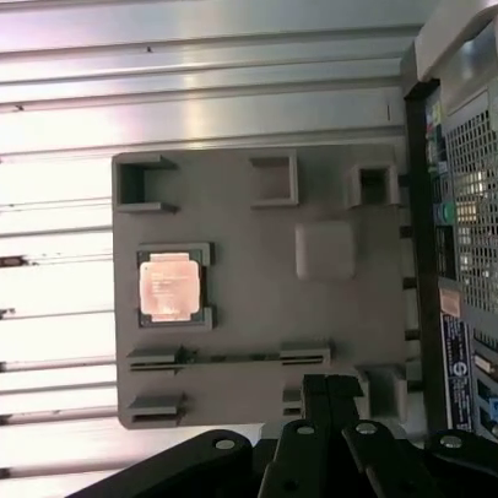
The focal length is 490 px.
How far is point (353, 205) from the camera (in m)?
0.342
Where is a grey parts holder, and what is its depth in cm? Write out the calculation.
Location: (256, 282)
Endpoints: (116, 290), (409, 281)
Span in pixels = √((409 − 116)² + (290 − 281)²) = 293 px
Actual span ≈ 22.2 cm
Depth = focal length × actual span / span in pixels = 490 × 22.2 / 293 = 37.1 cm
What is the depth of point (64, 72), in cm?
37.7
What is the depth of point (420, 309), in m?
0.361
